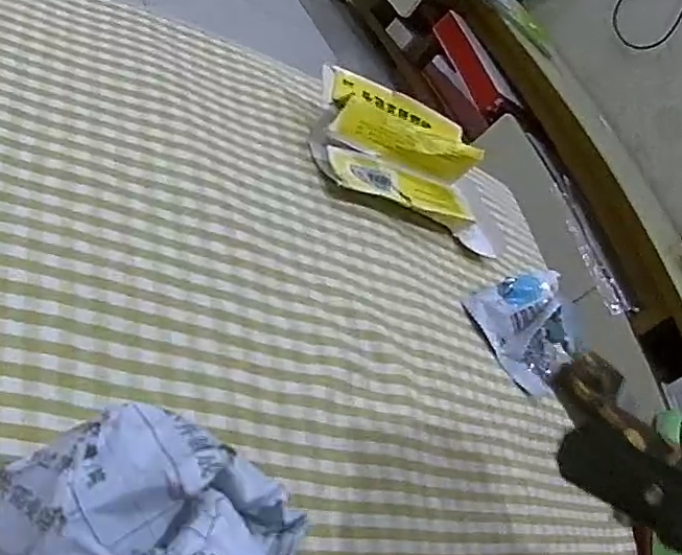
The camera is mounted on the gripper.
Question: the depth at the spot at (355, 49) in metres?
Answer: From where the picture was taken, the spot at (355, 49) is about 1.89 metres away.

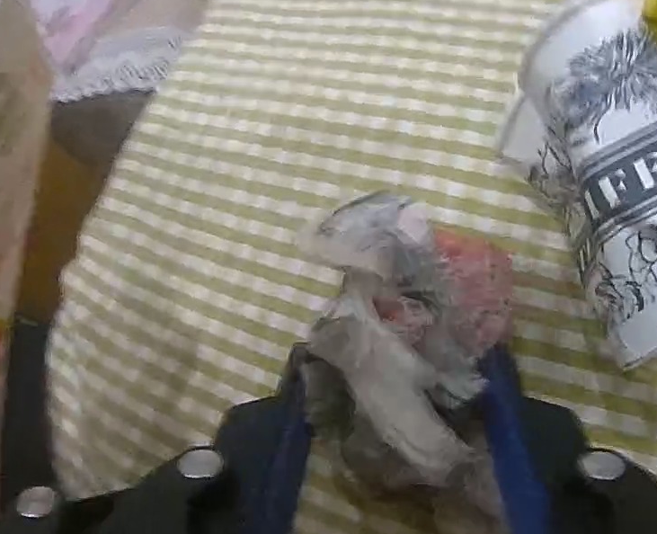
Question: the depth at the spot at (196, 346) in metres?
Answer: From where the picture was taken, the spot at (196, 346) is about 0.21 metres away.

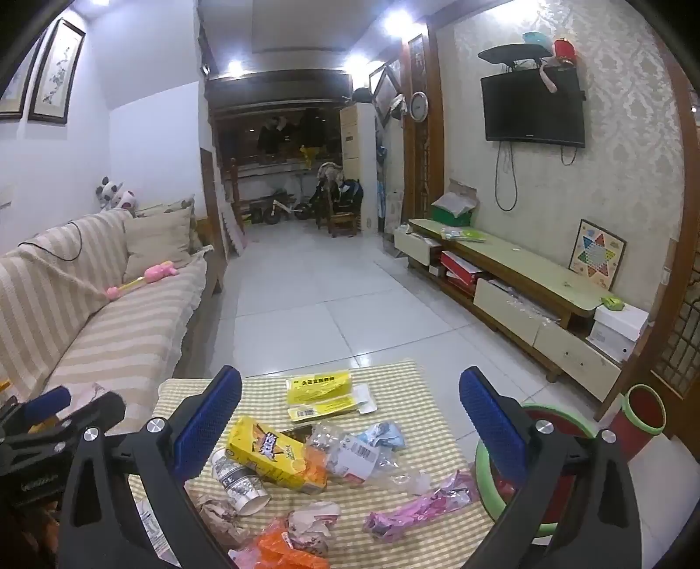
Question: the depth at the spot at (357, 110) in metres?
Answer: From where the picture was taken, the spot at (357, 110) is about 2.65 metres away.

